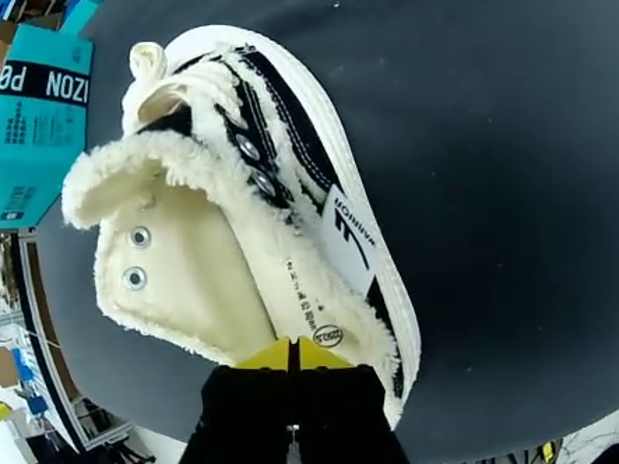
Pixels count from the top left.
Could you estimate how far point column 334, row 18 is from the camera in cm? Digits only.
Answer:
15.5
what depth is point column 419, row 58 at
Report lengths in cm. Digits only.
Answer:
13.8
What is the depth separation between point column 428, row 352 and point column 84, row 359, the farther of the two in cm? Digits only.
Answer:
19.7
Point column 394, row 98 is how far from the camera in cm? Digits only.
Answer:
14.6
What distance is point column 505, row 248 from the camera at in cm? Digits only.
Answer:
12.8
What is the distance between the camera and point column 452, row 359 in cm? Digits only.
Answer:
14.1
